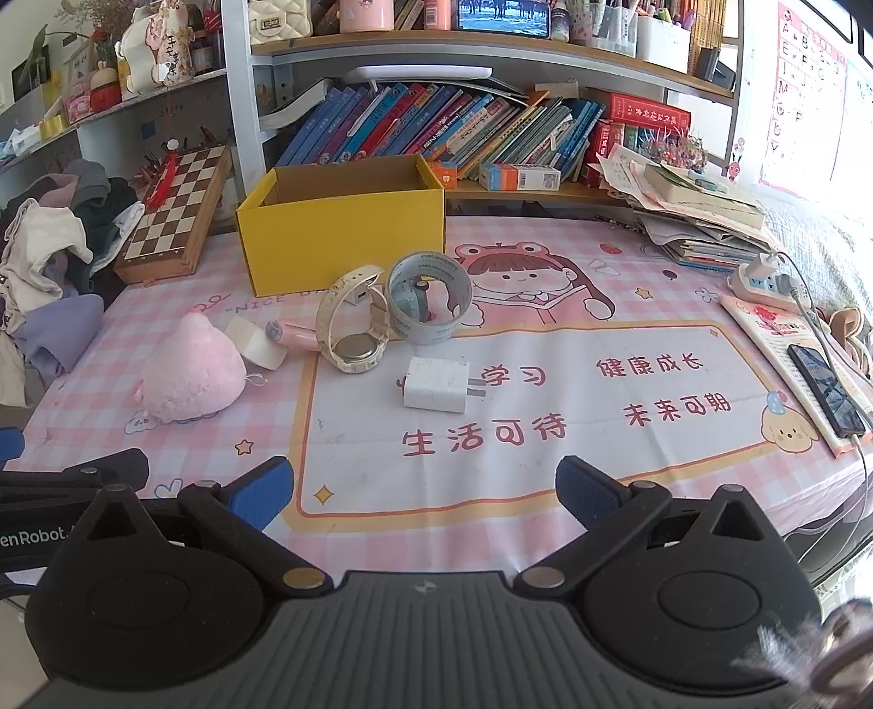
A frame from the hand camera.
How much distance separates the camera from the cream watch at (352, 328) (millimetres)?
422 millimetres
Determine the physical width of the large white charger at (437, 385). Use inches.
1.7 inches
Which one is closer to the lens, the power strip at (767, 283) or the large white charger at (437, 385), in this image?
The large white charger
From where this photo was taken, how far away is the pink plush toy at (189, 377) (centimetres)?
28.4 centimetres
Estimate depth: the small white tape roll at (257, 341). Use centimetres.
33.7 centimetres
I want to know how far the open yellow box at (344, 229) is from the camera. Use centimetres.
43.5 centimetres
